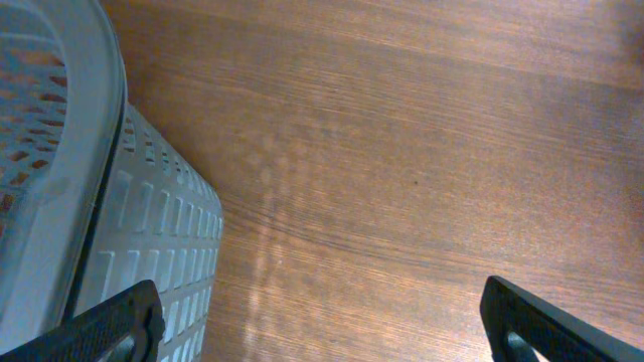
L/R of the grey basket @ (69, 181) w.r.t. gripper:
left
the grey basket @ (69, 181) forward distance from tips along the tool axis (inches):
1.3
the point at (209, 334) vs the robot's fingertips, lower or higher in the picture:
lower
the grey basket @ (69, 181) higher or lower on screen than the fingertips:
higher
